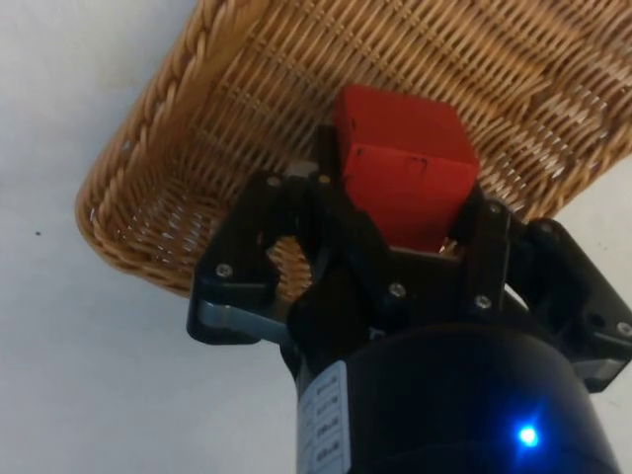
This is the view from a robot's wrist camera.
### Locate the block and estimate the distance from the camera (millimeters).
column 405, row 169, 191 mm

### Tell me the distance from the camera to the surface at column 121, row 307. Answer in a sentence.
In camera coordinates, the surface at column 121, row 307 has a depth of 399 mm.

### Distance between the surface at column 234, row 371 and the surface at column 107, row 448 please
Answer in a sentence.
In the real scene, the surface at column 234, row 371 and the surface at column 107, row 448 are separated by 143 mm, point to point.

